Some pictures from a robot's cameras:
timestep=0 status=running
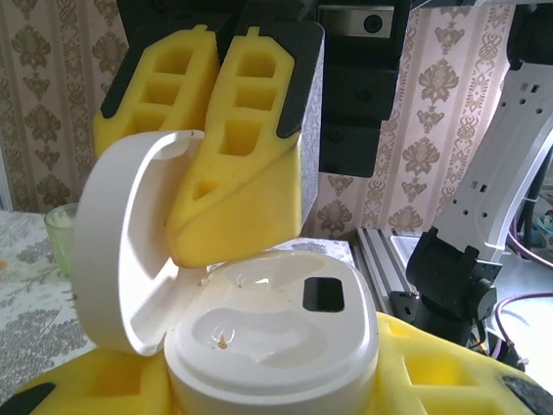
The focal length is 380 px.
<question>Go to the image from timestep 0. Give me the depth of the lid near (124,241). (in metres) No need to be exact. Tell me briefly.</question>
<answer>Somewhere near 0.06 m.</answer>
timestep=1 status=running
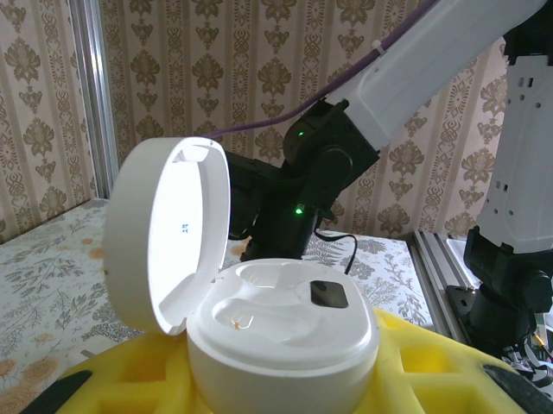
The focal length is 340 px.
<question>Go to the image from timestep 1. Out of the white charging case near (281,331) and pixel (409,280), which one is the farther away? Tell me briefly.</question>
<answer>Pixel (409,280), by depth.</answer>
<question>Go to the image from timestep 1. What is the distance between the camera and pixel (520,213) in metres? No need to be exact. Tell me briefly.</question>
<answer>Around 0.34 m.</answer>
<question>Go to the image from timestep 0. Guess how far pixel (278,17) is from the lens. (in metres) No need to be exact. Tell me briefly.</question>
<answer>0.11 m or so.</answer>
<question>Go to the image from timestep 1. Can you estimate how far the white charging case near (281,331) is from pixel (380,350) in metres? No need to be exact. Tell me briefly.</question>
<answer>Roughly 0.02 m.</answer>
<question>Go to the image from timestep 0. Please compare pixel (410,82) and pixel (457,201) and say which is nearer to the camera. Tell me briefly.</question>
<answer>Pixel (457,201) is closer.</answer>
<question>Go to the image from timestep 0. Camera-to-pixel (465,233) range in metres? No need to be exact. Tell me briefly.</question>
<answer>Depth: 0.40 m.</answer>
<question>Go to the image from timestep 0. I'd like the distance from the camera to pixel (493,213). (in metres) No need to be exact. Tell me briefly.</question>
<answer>I'd say 0.38 m.</answer>
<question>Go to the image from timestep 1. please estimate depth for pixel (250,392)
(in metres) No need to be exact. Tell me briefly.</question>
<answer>Its depth is about 0.05 m.</answer>
